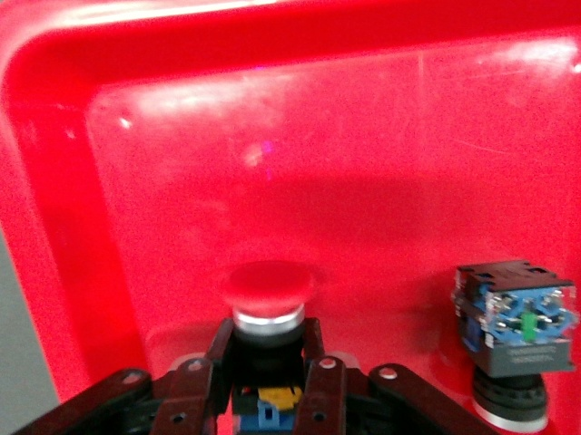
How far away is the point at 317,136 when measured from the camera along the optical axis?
14.6 centimetres

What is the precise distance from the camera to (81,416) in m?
0.095

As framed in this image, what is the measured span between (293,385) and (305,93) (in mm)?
115

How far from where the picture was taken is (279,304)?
0.131 meters

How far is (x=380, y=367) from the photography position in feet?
0.374

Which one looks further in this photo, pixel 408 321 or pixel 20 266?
pixel 408 321

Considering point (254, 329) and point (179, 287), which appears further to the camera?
point (179, 287)

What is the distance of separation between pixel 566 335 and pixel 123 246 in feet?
0.618

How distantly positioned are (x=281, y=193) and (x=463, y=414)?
100 millimetres

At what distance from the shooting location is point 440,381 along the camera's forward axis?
7.02 inches

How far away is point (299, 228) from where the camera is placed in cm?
15.6

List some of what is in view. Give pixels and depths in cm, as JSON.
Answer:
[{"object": "red button", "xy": [270, 284], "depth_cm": 13.9}]

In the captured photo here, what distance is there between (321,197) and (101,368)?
0.396ft

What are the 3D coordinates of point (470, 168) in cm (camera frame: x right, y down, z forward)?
(7.7, -2.3, 15.1)

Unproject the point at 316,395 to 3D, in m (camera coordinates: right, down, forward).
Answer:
(0.006, 0.048, 0.095)

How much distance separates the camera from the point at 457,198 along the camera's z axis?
0.154 m

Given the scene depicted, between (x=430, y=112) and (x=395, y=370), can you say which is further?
(x=430, y=112)

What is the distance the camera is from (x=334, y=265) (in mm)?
161
